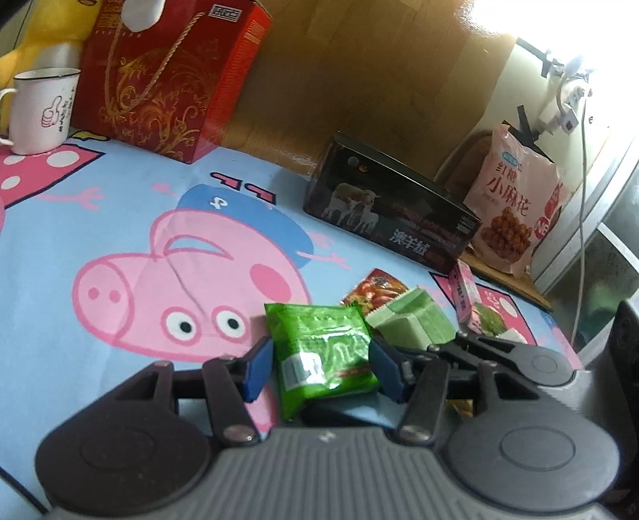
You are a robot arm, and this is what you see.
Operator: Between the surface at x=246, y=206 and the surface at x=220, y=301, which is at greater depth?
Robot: The surface at x=246, y=206.
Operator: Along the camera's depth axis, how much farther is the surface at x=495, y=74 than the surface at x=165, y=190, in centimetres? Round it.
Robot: 11 cm.
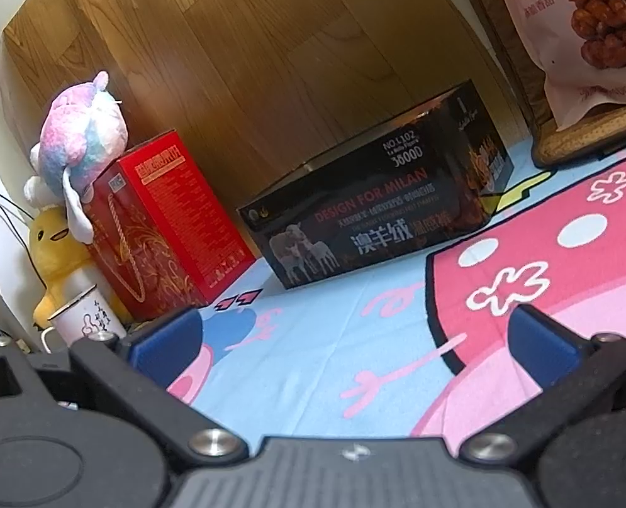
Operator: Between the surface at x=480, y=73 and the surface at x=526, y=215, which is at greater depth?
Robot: The surface at x=480, y=73.
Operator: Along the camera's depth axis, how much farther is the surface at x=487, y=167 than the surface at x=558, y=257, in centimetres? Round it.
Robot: 11 cm.
